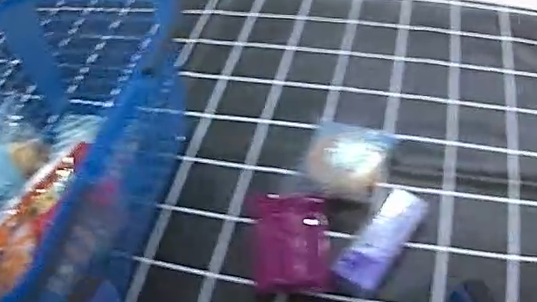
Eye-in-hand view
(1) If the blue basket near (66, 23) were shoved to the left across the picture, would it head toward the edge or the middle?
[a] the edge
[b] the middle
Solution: [a] the edge
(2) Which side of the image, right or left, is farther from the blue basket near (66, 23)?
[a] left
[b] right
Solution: [b] right
